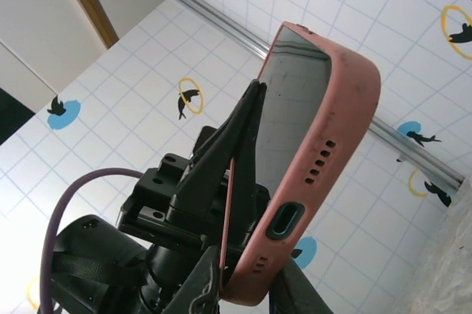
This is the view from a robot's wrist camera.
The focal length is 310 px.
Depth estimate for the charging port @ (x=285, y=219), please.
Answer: 70 mm
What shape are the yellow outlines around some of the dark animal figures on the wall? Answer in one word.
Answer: Oval
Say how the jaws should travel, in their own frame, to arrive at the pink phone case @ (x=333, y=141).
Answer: right by 16 mm, then up by 47 mm, then back by 14 mm
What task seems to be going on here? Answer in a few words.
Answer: Gripping and holding up a phone
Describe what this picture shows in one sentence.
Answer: A black robotic gripper holds a smartphone in a pink case in front of a white tiled wall decorated with dark animal figures, yellow rings and blue patches.
